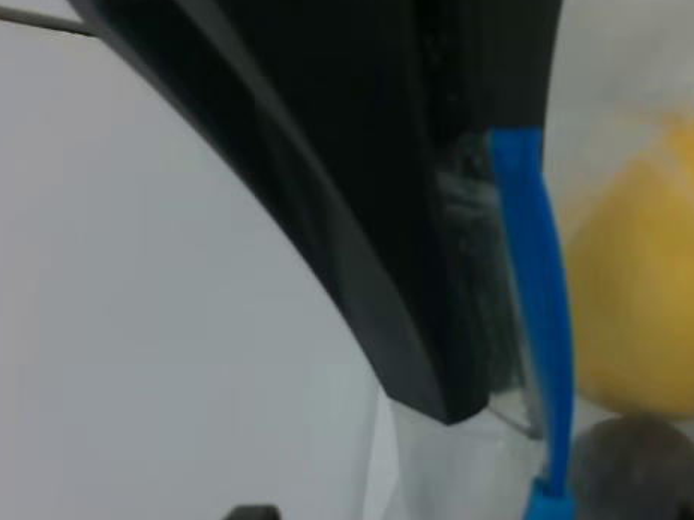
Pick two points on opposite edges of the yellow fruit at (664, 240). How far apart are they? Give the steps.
Real size ≈ 6.9 cm
Opposite edges: (664, 128), (664, 414)
Apparent size = 414 − 128 = 286 px
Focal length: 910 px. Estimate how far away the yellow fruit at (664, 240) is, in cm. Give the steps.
Distance = focal length × real size ÷ apparent size = 910 × 6.9 ÷ 286 = 22.0 cm
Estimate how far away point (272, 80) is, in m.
0.091
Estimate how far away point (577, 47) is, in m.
0.322
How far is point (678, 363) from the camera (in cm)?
21.5
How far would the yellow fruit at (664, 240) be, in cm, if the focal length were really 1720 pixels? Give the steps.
Distance = focal length × real size ÷ apparent size = 1720 × 6.9 ÷ 286 = 41.5 cm
